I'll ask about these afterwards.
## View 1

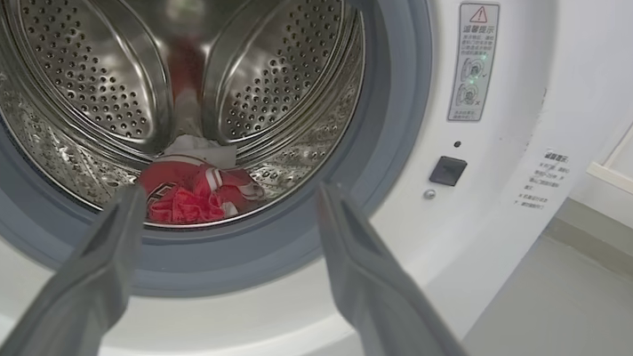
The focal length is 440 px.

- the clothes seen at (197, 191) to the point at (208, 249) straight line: 11.4 cm.
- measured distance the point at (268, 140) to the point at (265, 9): 20.8 cm.
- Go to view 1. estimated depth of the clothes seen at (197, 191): 48.6 cm.
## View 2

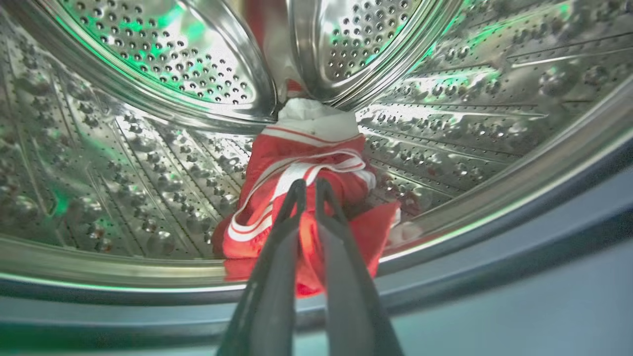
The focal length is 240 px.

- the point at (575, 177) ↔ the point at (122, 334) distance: 25.4 cm.
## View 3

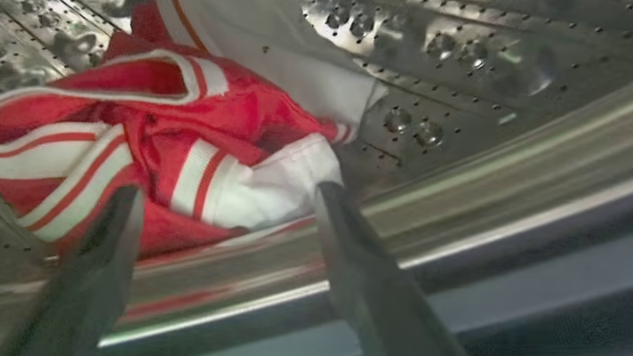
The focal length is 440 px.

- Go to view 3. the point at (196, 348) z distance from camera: 11.7 cm.
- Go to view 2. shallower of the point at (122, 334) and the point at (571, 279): The point at (571, 279).
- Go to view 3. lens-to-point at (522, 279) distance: 12.0 cm.
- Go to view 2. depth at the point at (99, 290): 14.3 cm.
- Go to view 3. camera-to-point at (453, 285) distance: 12.2 cm.
